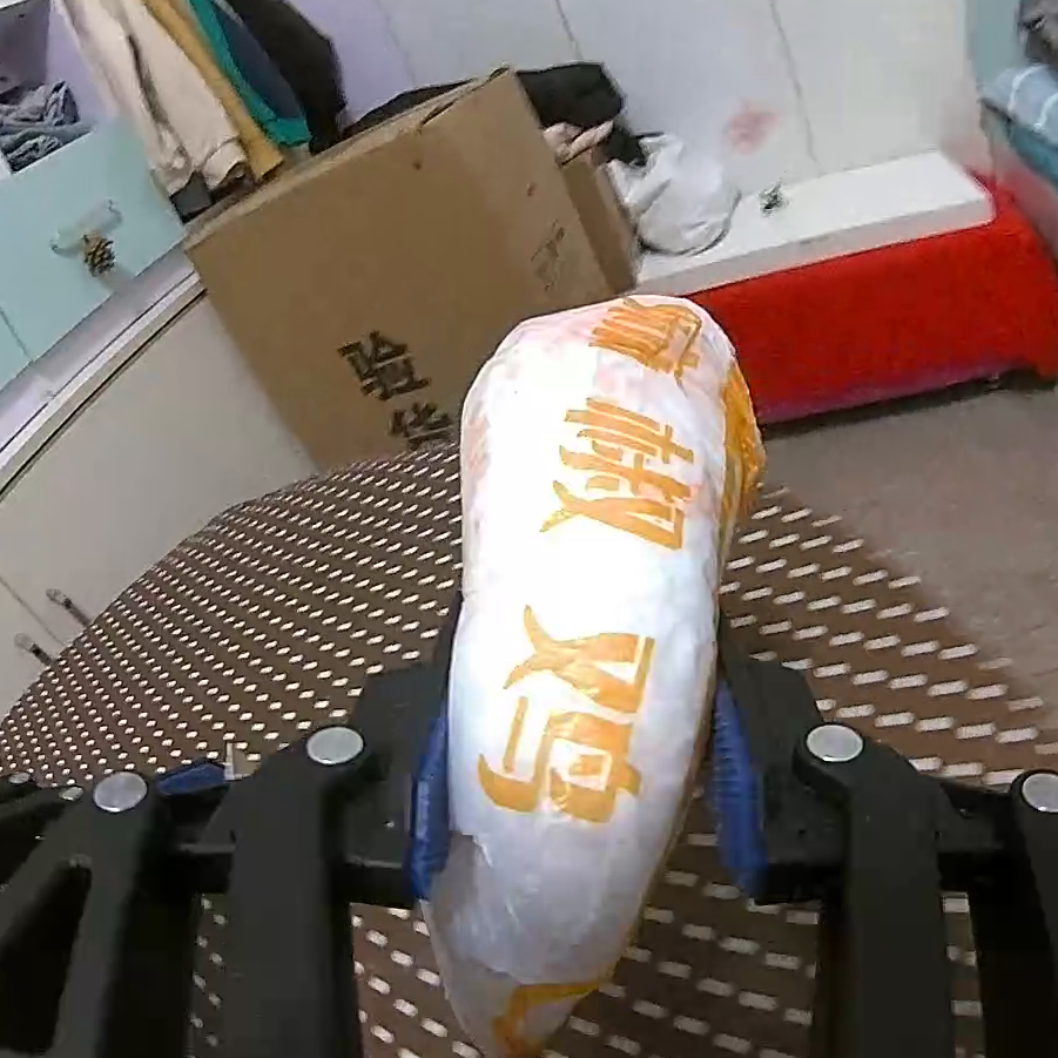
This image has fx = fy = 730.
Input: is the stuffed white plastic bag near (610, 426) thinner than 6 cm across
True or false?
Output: true
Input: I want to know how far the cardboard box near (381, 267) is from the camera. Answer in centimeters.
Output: 85.4 cm
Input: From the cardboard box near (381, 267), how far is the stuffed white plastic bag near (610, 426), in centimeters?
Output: 81.7 cm
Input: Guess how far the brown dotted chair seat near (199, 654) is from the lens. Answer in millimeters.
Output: 316 mm
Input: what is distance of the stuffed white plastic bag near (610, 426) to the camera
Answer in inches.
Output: 4.0 in
